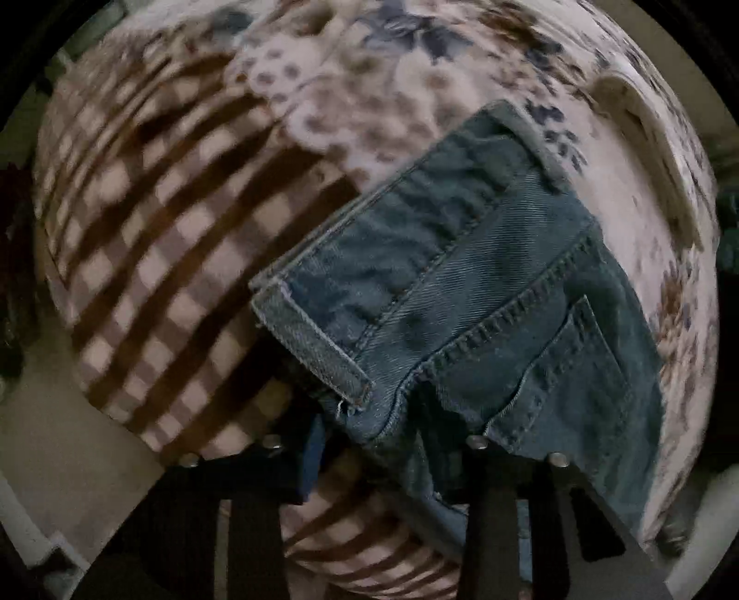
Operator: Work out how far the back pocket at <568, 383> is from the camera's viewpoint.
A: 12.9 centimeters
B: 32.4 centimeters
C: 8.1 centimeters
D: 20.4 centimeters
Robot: A
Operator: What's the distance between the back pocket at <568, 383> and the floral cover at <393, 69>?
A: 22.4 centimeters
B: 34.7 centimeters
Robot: A
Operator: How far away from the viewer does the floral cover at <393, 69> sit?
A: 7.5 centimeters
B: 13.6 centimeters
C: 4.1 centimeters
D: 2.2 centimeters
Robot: B
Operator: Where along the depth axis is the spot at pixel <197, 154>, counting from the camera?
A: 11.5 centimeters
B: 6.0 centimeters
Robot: A
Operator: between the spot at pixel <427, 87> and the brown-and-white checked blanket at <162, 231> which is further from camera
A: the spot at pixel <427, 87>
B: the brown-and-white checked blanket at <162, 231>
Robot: A
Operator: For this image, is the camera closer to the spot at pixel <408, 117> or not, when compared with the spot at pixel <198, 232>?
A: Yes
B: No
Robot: B
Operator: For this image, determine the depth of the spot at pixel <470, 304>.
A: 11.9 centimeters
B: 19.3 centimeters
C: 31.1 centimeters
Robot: A
